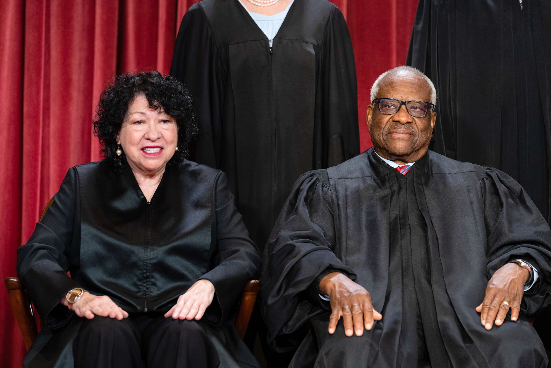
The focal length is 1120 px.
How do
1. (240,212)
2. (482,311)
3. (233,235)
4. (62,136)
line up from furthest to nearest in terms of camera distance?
(62,136) → (240,212) → (233,235) → (482,311)

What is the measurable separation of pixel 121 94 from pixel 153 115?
17cm

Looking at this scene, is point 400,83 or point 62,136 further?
point 62,136

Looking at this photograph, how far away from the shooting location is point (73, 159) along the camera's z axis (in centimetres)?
693

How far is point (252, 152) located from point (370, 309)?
1887 millimetres

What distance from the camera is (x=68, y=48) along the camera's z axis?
6926mm

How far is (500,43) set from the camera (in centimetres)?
595

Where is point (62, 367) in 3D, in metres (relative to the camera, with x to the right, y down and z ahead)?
(-0.77, 0.66, 4.02)

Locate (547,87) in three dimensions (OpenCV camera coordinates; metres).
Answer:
(1.42, -0.50, 5.84)

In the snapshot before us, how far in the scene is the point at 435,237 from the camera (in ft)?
15.6

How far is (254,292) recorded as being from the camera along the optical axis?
4422mm

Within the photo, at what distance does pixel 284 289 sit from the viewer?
447 centimetres

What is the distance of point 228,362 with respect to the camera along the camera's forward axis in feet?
13.6

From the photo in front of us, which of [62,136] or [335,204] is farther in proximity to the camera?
[62,136]

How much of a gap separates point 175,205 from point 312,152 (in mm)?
1074

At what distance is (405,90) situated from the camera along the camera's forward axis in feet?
17.1

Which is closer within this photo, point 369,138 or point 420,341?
point 420,341

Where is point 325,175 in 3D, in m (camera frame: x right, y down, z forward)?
(0.23, -0.04, 5.12)

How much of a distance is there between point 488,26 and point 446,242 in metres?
1.73

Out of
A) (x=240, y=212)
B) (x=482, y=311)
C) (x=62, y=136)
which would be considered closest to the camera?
(x=482, y=311)

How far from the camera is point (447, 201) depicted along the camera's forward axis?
16.0 ft

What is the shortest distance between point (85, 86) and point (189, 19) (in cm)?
137

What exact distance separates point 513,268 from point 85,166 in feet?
6.49
